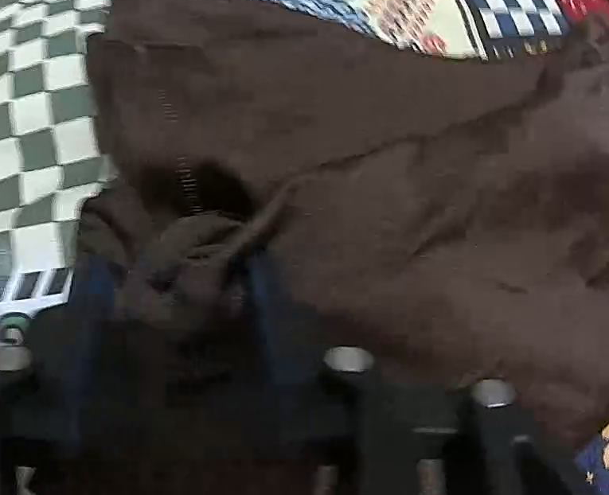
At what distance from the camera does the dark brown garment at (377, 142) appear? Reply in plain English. Close to 154 millimetres.
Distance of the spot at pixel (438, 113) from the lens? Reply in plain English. Around 169 millimetres.
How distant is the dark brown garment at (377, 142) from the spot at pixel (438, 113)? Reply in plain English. Estimated: 33 millimetres.
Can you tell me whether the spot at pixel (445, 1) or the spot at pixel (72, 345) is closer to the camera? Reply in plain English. The spot at pixel (72, 345) is closer.
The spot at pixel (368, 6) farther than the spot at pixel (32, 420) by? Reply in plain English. Something like 150 millimetres.
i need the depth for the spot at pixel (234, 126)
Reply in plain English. Close to 142 millimetres.
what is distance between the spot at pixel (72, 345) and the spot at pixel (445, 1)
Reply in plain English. Somewhere around 234 millimetres.
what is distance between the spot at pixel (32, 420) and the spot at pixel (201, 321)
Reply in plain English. The distance is about 60 millimetres.
